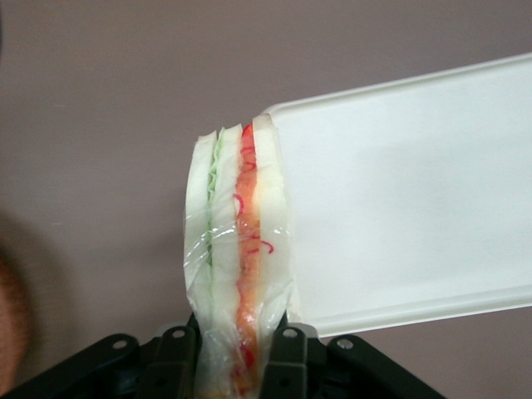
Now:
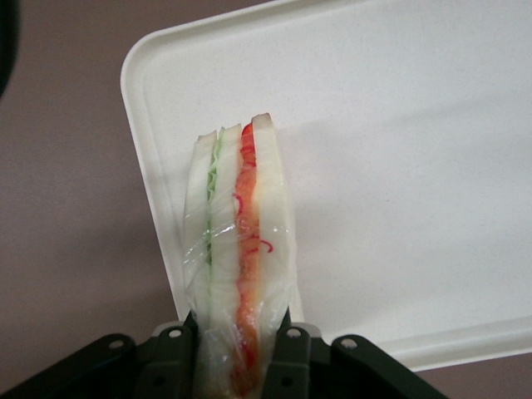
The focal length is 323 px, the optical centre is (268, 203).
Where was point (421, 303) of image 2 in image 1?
[439, 278]
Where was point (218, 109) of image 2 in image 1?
[314, 149]
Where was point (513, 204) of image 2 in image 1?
[499, 216]
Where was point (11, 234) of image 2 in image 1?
[171, 224]
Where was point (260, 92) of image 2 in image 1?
[342, 140]
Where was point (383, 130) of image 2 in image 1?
[418, 166]
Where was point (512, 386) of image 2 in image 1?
[496, 334]
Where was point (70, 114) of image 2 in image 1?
hidden
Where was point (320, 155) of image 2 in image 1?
[378, 180]
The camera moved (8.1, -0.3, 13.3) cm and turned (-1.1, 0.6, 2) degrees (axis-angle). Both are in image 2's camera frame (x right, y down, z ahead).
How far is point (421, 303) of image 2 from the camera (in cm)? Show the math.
In image 1: (439, 278)
Lens distortion: small
Corrected for the turn = (439, 278) rotated by (1.1, -0.6, -2) degrees = (436, 265)
Parallax in y = 265 - 303 = -38 px
Pixels from centre = 265 - 203 = 62 px
Depth = (focal length * move down - pixels from centre * move ahead) / parallax = (323 * (-0.3) - 62 * 13.3) / (-38) = (-96.9 - 824.6) / (-38) = -921.5 / (-38) = 24.2 cm
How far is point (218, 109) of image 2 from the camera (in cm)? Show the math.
In image 1: (314, 149)
Lens distortion: small
Corrected for the turn = (314, 149) rotated by (1.1, -0.6, -2) degrees = (309, 141)
Parallax in x = 309 - 218 = 91 px
Pixels from centre = 309 - 268 = 41 px
Depth = (focal length * move right - pixels from centre * move ahead) / parallax = (323 * 8.1 - 41 * 13.3) / 91 = (2616.3 - 545.3) / 91 = 2071 / 91 = 22.8 cm
